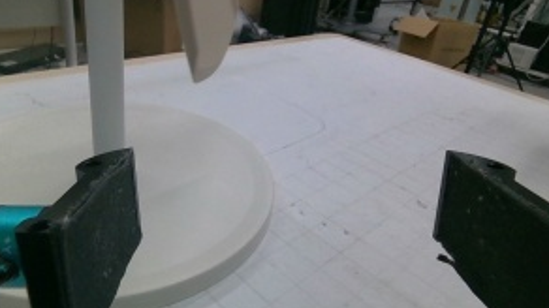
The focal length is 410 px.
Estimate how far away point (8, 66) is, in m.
1.997
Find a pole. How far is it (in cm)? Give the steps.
Pixel: (102, 42)
Edge pixels: (87, 41), (123, 40)
Size in the image = √((123 − 87)² + (41 − 40)²) = 36 px
Physical size ≈ 1.8 cm
Depth = focal length × physical size / size in the image = 410 × 1.8 / 36 = 20.5 cm
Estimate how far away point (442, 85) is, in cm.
54.9
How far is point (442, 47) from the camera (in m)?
2.700
